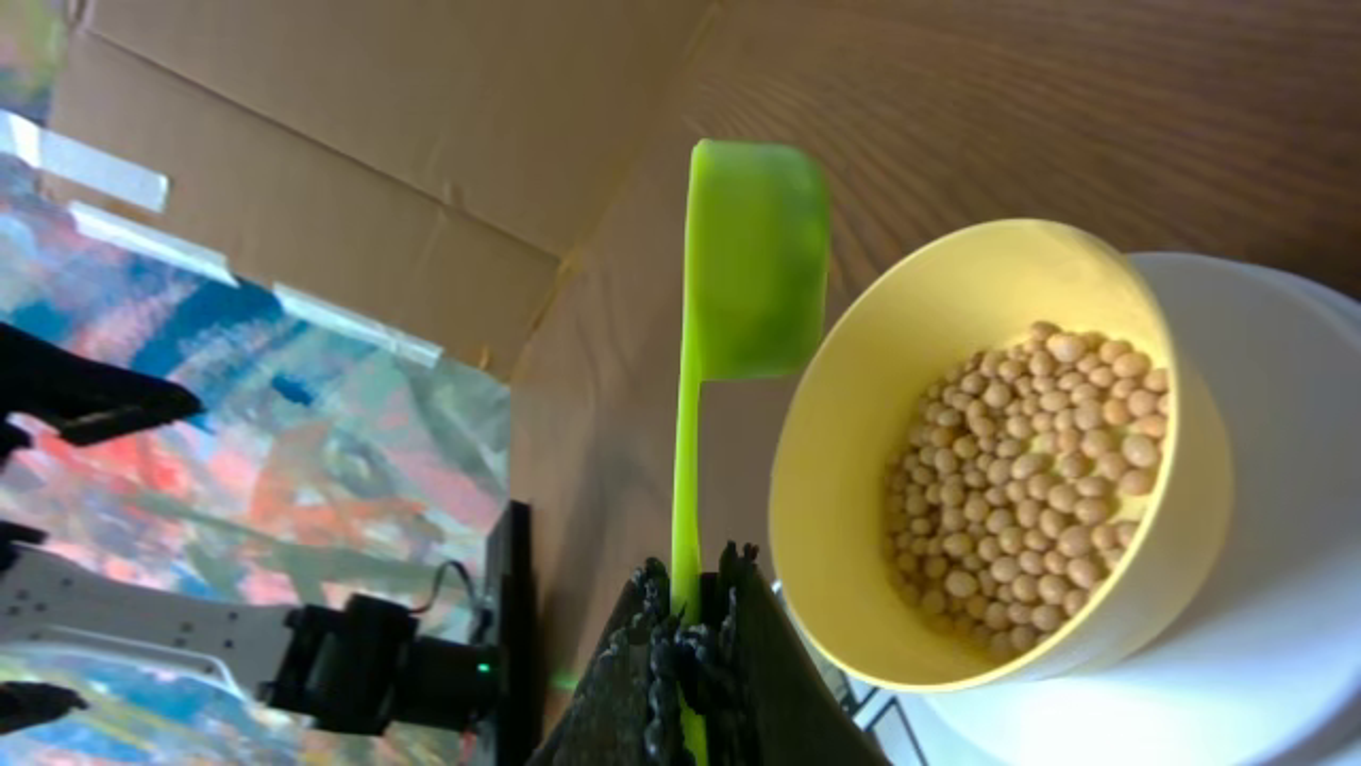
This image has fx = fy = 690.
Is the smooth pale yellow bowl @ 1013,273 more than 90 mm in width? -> Yes
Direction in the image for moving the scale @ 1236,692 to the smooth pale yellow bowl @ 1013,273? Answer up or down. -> up
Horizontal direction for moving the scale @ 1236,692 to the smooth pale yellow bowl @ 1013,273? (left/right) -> left
